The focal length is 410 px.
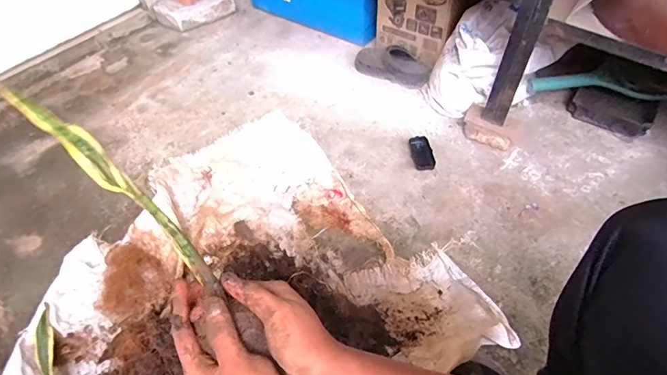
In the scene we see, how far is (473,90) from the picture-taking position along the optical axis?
3.469ft

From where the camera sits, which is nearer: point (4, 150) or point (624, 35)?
point (624, 35)

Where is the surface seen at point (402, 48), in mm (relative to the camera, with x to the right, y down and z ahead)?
(209, -416, 1246)

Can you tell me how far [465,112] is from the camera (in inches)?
43.46

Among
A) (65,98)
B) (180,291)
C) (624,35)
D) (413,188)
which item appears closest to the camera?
(180,291)

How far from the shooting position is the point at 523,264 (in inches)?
33.24

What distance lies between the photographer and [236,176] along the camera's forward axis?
103.9 centimetres

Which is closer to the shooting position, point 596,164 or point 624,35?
point 624,35

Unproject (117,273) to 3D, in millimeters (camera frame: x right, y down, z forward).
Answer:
(-434, 174, 835)

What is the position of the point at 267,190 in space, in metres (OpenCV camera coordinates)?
(-0.159, 0.009, 1.002)

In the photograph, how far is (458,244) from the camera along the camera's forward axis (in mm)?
882

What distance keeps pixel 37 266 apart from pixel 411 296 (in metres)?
0.81

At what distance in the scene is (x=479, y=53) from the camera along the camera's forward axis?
39.63 inches

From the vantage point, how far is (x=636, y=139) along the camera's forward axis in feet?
3.33

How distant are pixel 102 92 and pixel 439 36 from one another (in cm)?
104.2

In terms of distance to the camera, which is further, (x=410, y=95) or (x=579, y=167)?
(x=410, y=95)

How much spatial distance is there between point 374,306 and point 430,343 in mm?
124

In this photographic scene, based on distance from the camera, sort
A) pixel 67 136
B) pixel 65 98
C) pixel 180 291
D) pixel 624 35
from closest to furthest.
pixel 67 136
pixel 180 291
pixel 624 35
pixel 65 98

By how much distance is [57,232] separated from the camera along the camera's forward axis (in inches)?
37.76

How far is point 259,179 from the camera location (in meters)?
1.03

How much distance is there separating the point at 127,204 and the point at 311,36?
0.82 meters

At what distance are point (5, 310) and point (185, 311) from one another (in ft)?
2.36

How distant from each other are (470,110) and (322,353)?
2.932ft
